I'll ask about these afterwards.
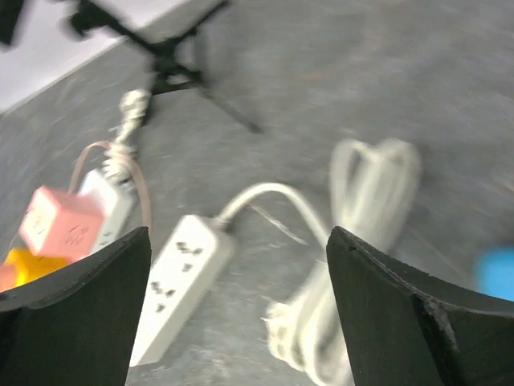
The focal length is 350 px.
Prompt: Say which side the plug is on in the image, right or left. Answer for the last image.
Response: left

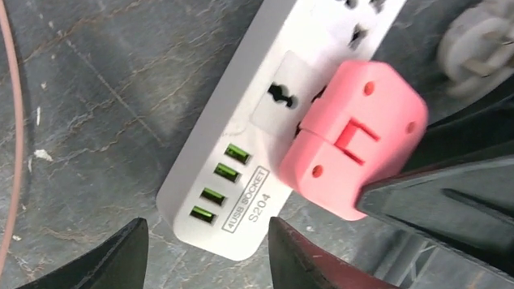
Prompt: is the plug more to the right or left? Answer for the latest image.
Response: right

